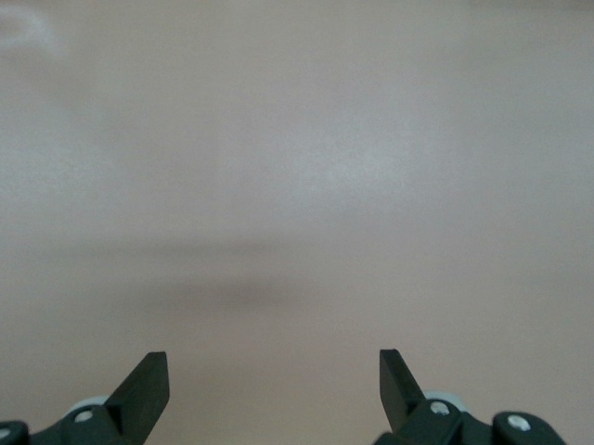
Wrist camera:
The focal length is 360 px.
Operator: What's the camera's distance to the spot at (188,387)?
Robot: Roughly 66.6cm from the viewpoint.
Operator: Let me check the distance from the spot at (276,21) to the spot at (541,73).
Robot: About 47.5cm.
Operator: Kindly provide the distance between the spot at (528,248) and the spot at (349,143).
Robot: Estimated: 38.2cm.
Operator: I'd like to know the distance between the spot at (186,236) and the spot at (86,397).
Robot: I'd say 36.1cm.
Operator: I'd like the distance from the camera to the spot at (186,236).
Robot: Approximately 64.4cm.
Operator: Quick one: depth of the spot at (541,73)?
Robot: Estimated at 62.8cm.
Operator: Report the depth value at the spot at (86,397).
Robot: Around 66.7cm.
